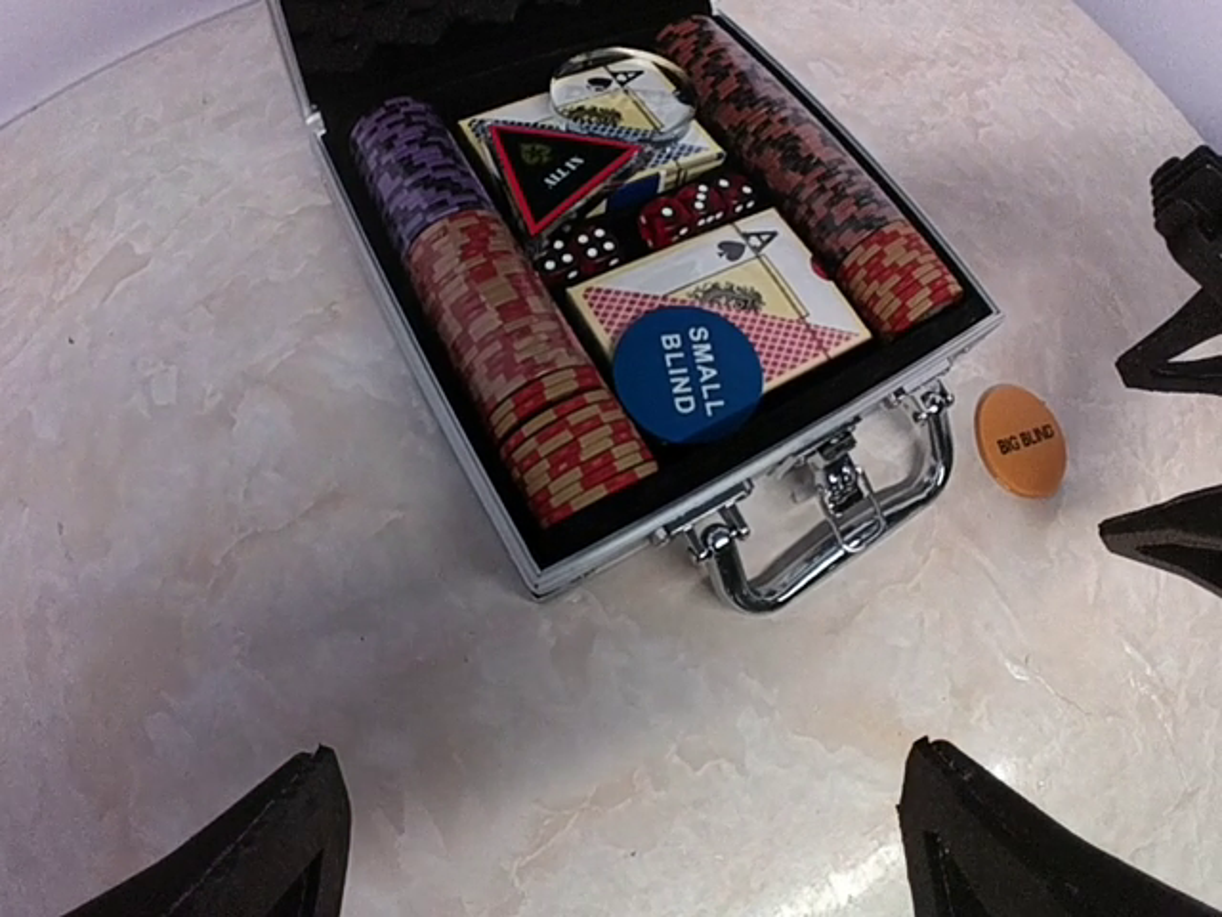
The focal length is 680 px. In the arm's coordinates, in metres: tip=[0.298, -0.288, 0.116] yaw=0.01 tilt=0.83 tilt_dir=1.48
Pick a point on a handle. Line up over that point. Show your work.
Handle: pixel (821, 533)
Going straight down, the gripper lands at: (582, 753)
Gap right in the image ≈ 0.084 m
Gap up in the image ≈ 0.069 m
Image right, in the arm's axes = (cos(yaw), sin(yaw)) = (cos(0.01), sin(0.01)) = (1.000, 0.010)
Image up, in the arm's axes = (-sin(yaw), cos(yaw)) = (-0.010, 1.000)
Move = gap right × image right + gap up × image up = 0.084 × (1.000, 0.010) + 0.069 × (-0.010, 1.000) = (0.083, 0.070) m
New position = tip + move = (0.298, -0.288) + (0.083, 0.070) = (0.381, -0.218) m
Distance to move = √(0.083² + 0.070²) = 0.109 m
Lined up before moving (within 0.02 m)? 0.109 ≥ 0.02, so no
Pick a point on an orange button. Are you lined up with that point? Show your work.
Orange button: pixel (1018, 442)
Going straight down, the gripper lands at: (582, 753)
Gap right in the image ≈ 0.182 m
Gap up in the image ≈ 0.106 m
Image right, in the arm's axes = (cos(yaw), sin(yaw)) = (cos(0.01), sin(0.01)) = (1.000, 0.010)
Image up, in the arm's axes = (-sin(yaw), cos(yaw)) = (-0.010, 1.000)
Move = gap right × image right + gap up × image up = 0.182 × (1.000, 0.010) + 0.106 × (-0.010, 1.000) = (0.181, 0.108) m
New position = tip + move = (0.298, -0.288) + (0.181, 0.108) = (0.479, -0.180) m
Distance to move = √(0.181² + 0.108²) = 0.211 m
Lined up (within 0.02 m)? 0.211 ≥ 0.02, so no
